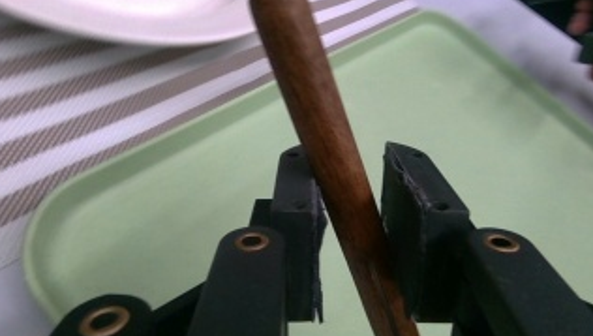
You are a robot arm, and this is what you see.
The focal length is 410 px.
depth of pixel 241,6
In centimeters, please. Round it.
25 cm

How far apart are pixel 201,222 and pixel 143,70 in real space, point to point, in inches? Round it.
4 in

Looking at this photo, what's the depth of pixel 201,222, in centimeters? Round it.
19 cm

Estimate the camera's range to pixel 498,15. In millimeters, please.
447 mm

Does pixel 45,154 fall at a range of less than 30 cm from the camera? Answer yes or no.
yes

